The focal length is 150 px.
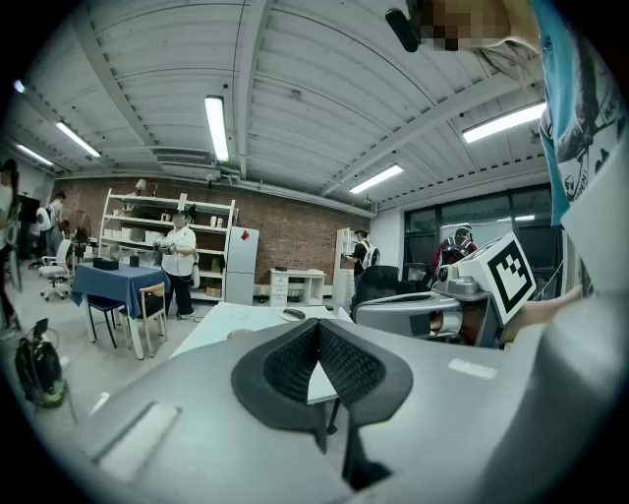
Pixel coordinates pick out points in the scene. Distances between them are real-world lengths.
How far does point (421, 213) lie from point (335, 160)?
2632 mm

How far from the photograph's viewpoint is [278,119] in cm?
159.1

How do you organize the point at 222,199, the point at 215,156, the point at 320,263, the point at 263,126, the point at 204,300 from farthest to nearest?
the point at 320,263, the point at 222,199, the point at 204,300, the point at 215,156, the point at 263,126

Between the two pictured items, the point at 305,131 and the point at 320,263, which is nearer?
the point at 305,131

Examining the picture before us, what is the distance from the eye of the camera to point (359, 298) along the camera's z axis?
1204 mm

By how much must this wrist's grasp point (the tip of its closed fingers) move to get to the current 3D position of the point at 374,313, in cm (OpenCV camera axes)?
(4.8, 1.2, 2.2)

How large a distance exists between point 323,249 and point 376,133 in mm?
2827

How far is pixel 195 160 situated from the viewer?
6.635 ft

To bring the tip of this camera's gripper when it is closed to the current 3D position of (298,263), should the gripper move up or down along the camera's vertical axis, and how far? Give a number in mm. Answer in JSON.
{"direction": "down", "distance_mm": 345}

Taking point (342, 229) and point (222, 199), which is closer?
point (222, 199)

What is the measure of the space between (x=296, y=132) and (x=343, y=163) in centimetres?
108.2

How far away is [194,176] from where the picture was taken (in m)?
2.496

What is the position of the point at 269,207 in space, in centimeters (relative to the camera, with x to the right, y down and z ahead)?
(-112.2, -94.1, 334.7)

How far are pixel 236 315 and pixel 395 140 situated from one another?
8.145 ft

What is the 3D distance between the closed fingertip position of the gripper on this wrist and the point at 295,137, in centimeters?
254.3

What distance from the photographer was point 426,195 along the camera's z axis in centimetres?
283.6

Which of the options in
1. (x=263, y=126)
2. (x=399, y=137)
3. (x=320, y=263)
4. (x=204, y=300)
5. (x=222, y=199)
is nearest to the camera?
(x=399, y=137)

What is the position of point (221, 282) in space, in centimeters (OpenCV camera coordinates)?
(-195.1, 71.5, 267.9)

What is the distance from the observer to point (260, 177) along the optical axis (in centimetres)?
320.8

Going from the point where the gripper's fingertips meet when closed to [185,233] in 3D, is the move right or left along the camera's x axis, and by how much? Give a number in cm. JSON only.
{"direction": "left", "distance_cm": 175.7}

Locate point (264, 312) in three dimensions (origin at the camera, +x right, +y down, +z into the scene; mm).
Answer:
(-311, 389, 811)

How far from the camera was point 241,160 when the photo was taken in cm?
226.4

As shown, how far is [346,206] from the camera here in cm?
371.1

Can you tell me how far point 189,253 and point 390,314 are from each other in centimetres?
230.6

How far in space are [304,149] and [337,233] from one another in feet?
7.652

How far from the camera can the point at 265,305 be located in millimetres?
2806

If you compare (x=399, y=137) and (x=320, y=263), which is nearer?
(x=399, y=137)
